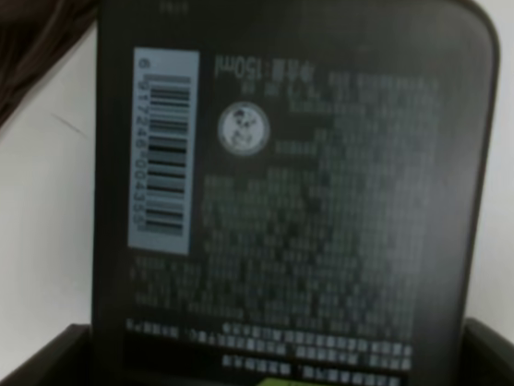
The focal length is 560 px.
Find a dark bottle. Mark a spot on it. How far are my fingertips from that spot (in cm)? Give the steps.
Where the fingertips would meet: pixel (270, 341), depth ≈ 12.4 cm
Dark bottle: pixel (292, 211), depth ≈ 9.2 cm
Forward = object depth - fingertip depth = 9.2 - 12.4 = -3.2 cm
Right of the fingertips ≈ 0.3 cm
Down from the fingertips ≈ -2.9 cm
Total distance = √(forward² + right² + down²) = √((-3.2)² + 0.3² + (-2.9)²) = 4.3 cm
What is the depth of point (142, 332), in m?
0.100
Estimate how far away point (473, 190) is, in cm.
8.9
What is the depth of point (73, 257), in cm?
14.4
